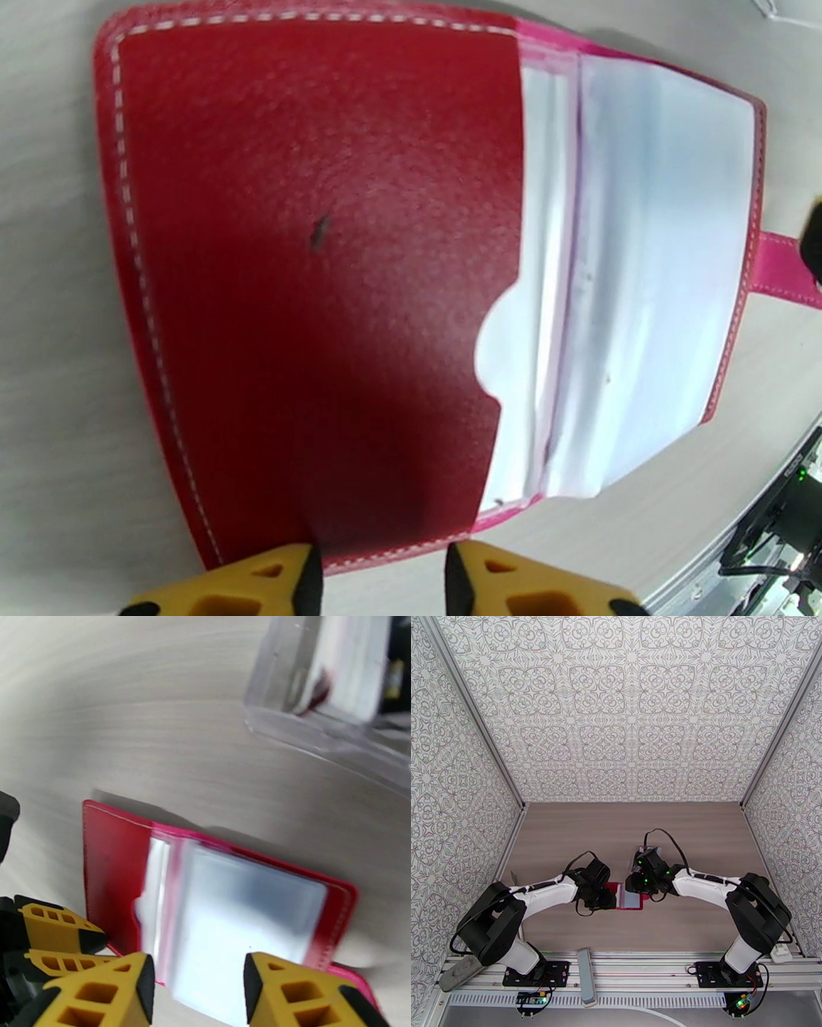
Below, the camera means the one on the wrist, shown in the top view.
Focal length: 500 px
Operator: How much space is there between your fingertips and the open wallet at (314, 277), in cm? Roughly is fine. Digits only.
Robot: 6
